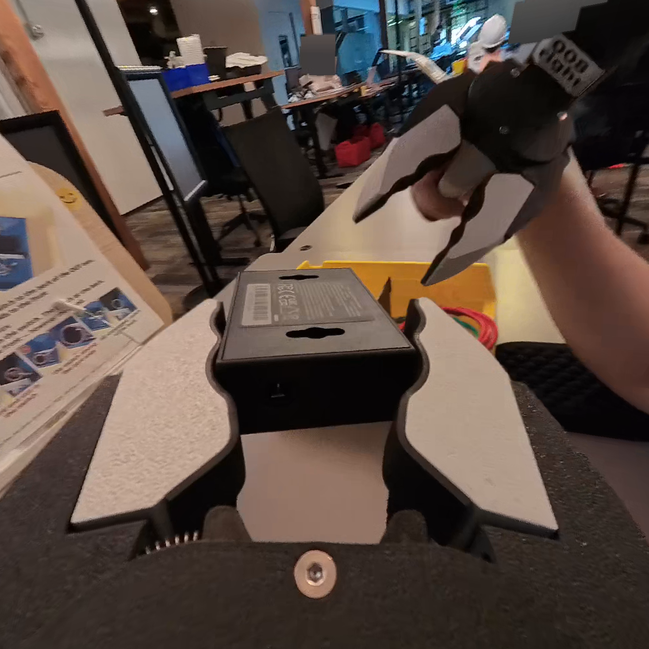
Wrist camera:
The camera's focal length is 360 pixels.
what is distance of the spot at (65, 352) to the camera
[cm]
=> 34
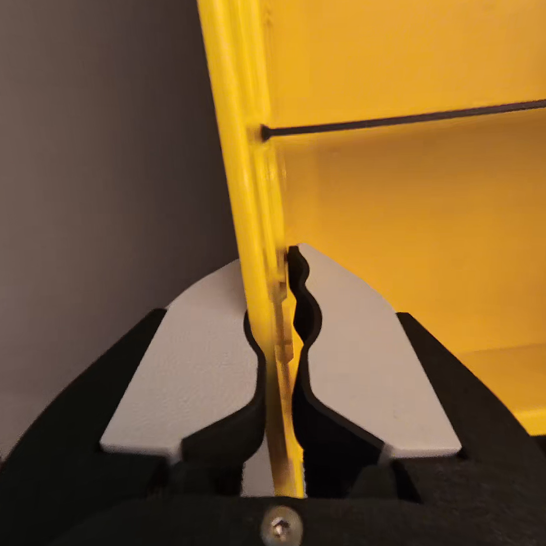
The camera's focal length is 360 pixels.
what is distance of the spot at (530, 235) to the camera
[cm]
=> 18
